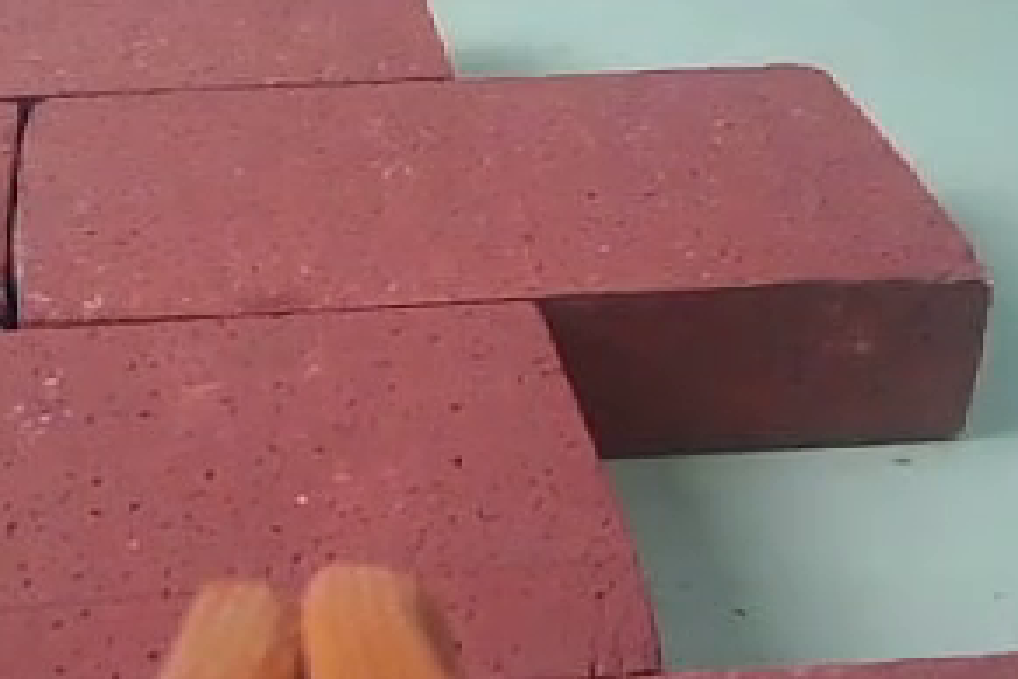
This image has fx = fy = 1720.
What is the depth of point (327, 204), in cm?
43.8
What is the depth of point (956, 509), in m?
0.414
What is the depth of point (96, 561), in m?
0.324
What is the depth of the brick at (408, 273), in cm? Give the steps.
Actual size ≈ 22.8 cm
Opposite edges: (23, 292), (966, 247)
Size in pixels = √((966 − 23)² + (292 − 247)²) = 944 px
Depth = focal length × actual size ÷ size in pixels = 1720 × 22.8 ÷ 944 = 41.5 cm
